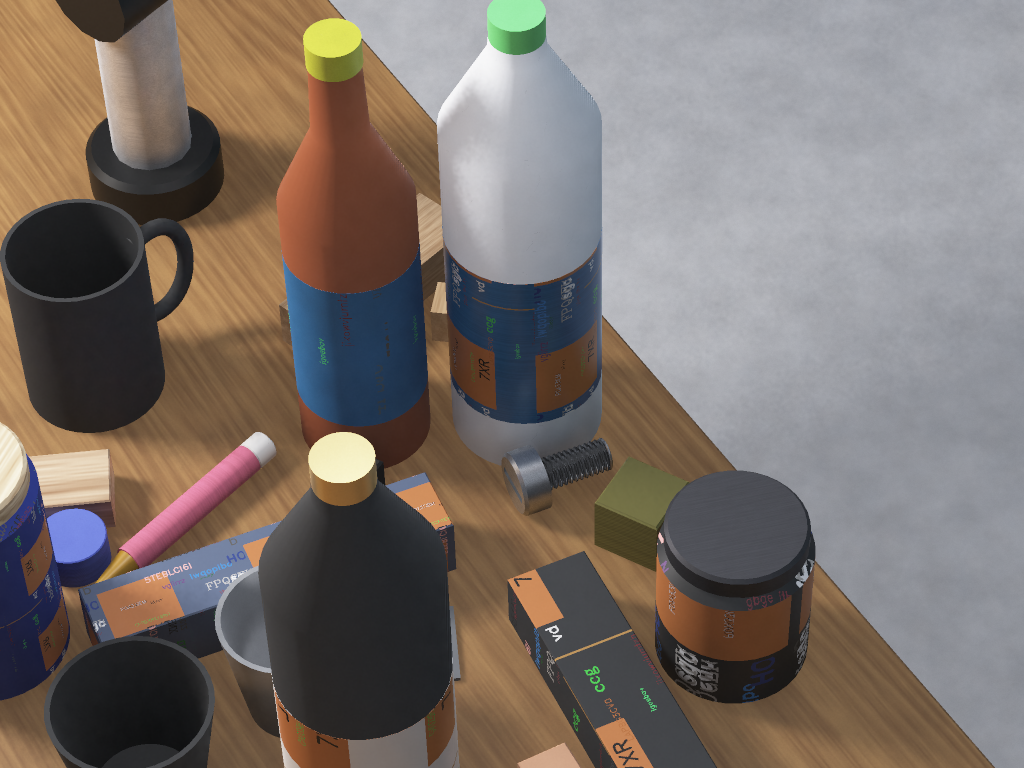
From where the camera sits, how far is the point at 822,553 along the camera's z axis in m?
2.701

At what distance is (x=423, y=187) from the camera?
1.902 meters

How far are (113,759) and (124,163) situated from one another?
427mm

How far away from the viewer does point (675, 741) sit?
1.572 m

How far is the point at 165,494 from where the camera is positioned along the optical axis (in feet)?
5.705

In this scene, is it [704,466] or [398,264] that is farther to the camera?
[704,466]

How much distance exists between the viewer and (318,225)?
1.606 m

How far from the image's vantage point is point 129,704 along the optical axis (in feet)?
5.245

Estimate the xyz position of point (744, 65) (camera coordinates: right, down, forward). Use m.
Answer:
(0.241, -0.331, 3.132)

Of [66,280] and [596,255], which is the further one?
[66,280]

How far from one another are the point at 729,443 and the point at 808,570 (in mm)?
1212

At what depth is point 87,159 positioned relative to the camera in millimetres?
1880

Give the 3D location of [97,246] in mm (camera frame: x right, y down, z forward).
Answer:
(-243, -81, 1766)

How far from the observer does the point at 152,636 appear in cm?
162.9

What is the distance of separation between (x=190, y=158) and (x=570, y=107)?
1.242ft

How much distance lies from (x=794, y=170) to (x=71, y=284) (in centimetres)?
136.2

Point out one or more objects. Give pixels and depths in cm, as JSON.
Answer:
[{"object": "bolt", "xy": [550, 472], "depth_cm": 171.1}, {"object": "marker", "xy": [192, 506], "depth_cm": 171.1}]
